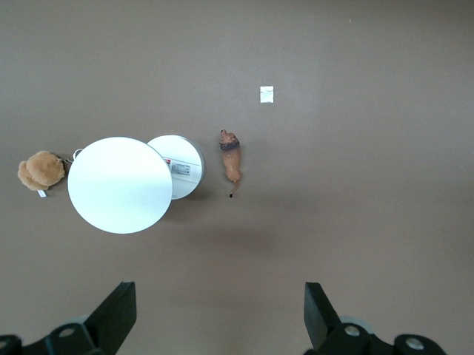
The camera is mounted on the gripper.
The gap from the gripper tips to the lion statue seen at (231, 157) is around 34.7 centimetres.
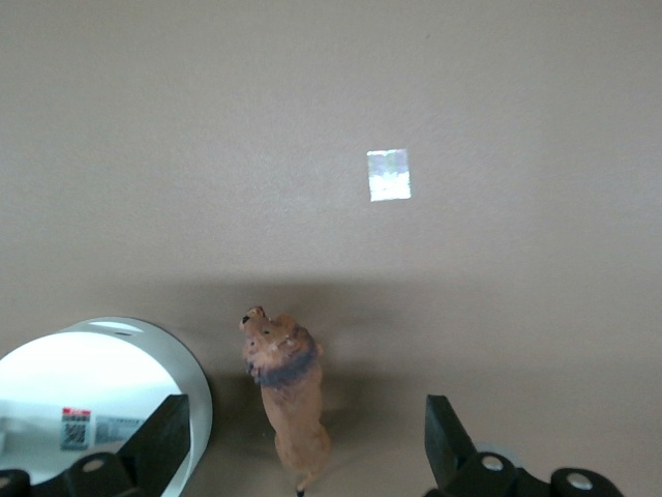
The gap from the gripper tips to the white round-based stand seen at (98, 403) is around 12.7 centimetres.
